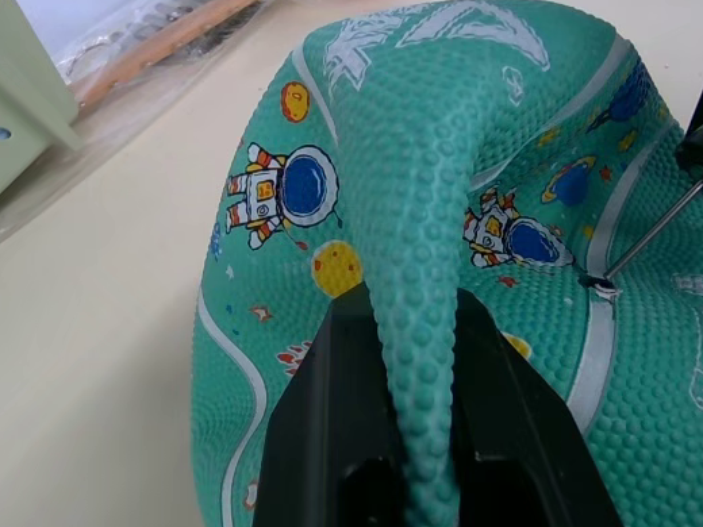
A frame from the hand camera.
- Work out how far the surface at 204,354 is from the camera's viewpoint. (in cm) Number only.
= 13.9
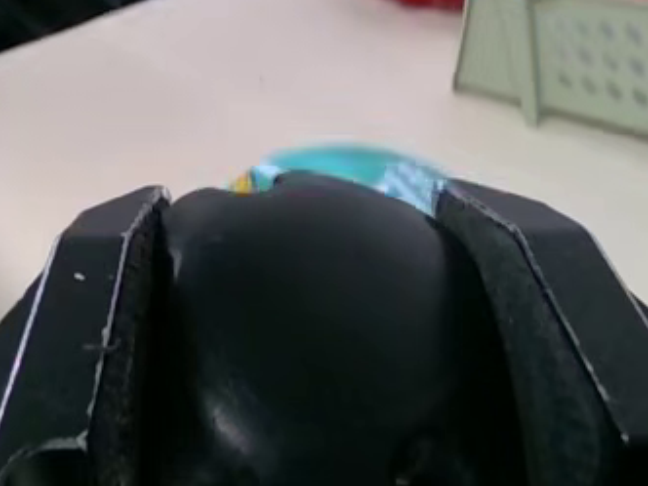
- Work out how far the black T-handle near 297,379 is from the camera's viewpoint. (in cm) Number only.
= 7.1
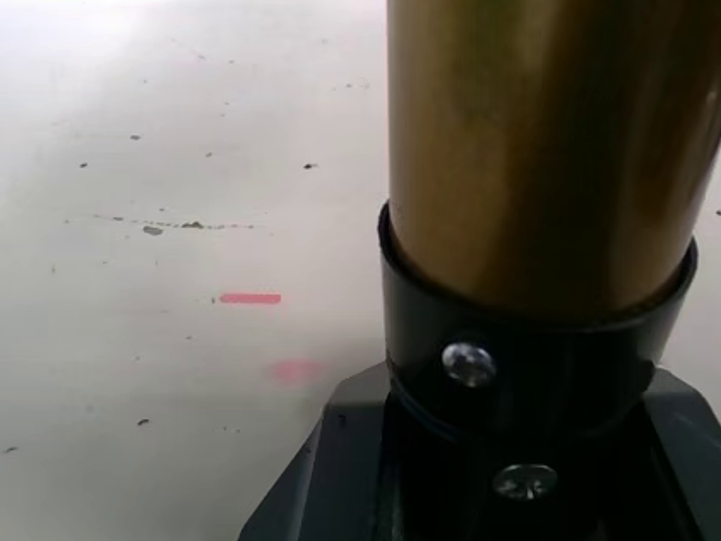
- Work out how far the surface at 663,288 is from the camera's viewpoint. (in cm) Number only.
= 5.9
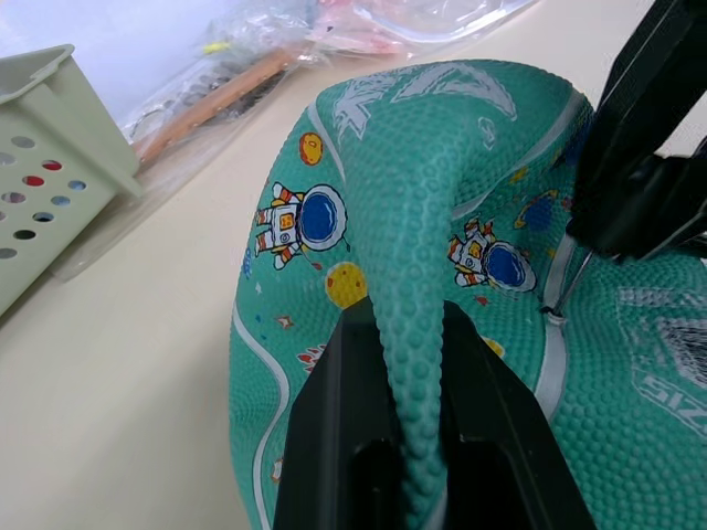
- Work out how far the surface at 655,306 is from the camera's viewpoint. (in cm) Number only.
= 12.0
